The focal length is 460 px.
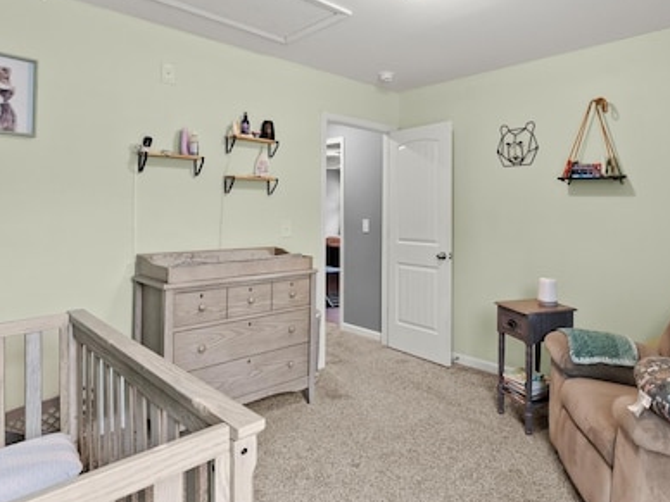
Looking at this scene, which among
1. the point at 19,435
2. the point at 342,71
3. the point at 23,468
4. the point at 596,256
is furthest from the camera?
the point at 342,71

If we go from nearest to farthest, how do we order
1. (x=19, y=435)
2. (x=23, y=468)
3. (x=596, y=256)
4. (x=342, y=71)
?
(x=23, y=468)
(x=19, y=435)
(x=596, y=256)
(x=342, y=71)

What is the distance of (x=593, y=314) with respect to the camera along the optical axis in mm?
2864

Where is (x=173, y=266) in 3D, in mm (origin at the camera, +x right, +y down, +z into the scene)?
(-864, 68, 2793)

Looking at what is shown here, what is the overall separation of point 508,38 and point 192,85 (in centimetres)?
203

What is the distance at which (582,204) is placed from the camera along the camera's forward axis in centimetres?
286

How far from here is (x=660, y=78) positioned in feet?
7.88

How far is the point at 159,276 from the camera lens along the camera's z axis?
2.72m

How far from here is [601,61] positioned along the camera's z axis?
2.67m

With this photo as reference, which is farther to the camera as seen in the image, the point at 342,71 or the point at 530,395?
the point at 342,71

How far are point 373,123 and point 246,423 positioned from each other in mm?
3334

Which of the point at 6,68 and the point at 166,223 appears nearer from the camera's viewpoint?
the point at 6,68

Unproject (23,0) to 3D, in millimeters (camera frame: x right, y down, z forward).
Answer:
(-1526, -1267, 2504)

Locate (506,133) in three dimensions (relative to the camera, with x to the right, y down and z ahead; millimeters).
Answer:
(1315, -896, 3296)

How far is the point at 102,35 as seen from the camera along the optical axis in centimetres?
272

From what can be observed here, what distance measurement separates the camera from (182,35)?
299 centimetres

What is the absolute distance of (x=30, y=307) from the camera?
2.67 meters

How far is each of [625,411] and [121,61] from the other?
3.04 metres

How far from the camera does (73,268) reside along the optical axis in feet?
9.07

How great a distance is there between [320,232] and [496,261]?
1397 mm

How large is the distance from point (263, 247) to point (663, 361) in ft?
8.40

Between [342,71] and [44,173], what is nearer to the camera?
[44,173]

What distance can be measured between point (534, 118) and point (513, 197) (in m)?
0.60
